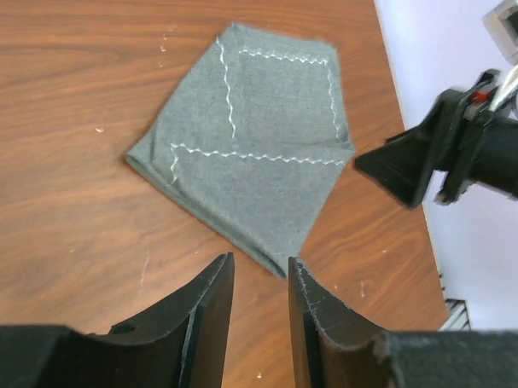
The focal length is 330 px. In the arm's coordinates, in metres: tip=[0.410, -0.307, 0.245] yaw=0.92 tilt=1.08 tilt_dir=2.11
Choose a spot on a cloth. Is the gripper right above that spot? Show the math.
Cloth: pixel (247, 147)
Spot straight below the gripper: (137, 253)
Offset right in the image: about 0.120 m
Offset up in the image: about 0.129 m
Image right, in the arm's axes = (cos(yaw), sin(yaw)) = (cos(0.92), sin(0.92)) = (0.606, 0.796)
Image up, in the arm's axes = (-sin(yaw), cos(yaw)) = (-0.796, 0.606)
Move = offset right * image right + offset up * image up = 0.120 * (0.606, 0.796) + 0.129 * (-0.796, 0.606) = (-0.030, 0.174) m
Goal = tip + move = (0.410, -0.307) + (-0.030, 0.174) = (0.380, -0.133) m
Distance to move = sqrt((-0.030)^2 + 0.174^2) = 0.177 m
Lined up (within 0.02 m)? 0.177 >= 0.02, so no
